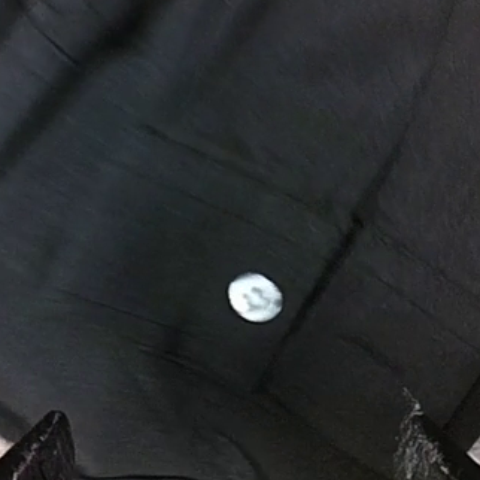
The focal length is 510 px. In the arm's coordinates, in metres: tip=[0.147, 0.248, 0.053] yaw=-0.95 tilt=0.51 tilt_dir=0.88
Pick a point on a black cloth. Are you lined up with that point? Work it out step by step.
Black cloth: at (367, 64)
Where the gripper would land: (255, 379)
Error right in the image: about 0.029 m
Error up in the image: about 0.082 m
Image right, in the arm's axes = (cos(yaw), sin(yaw)) = (cos(-0.95), sin(-0.95)) = (0.582, -0.813)
Image up, in the arm's axes = (-sin(yaw), cos(yaw)) = (0.813, 0.582)
Move = error right * image right + error up * image up = 0.029 * (0.582, -0.813) + 0.082 * (0.813, 0.582) = (0.084, 0.024) m
New position = tip + move = (0.147, 0.248) + (0.084, 0.024) = (0.231, 0.272) m
Length of the move = sqrt(0.084^2 + 0.024^2) = 0.087 m
Lined up (within 0.02 m)? 0.087 >= 0.02, so no
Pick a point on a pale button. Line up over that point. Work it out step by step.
Pale button: at (254, 292)
Where the gripper would land: (255, 379)
Error right in the image: about 0.000 m
Error up in the image: about 0.024 m
Image right, in the arm's axes = (cos(yaw), sin(yaw)) = (cos(-0.95), sin(-0.95)) = (0.582, -0.813)
Image up, in the arm's axes = (-sin(yaw), cos(yaw)) = (0.813, 0.582)
Move = error right * image right + error up * image up = 0.000 * (0.582, -0.813) + 0.024 * (0.813, 0.582) = (0.020, 0.014) m
New position = tip + move = (0.147, 0.248) + (0.020, 0.014) = (0.167, 0.262) m
Length of the move = sqrt(0.020^2 + 0.014^2) = 0.024 m
Lined up before moving (within 0.02 m)? 0.024 >= 0.02, so no
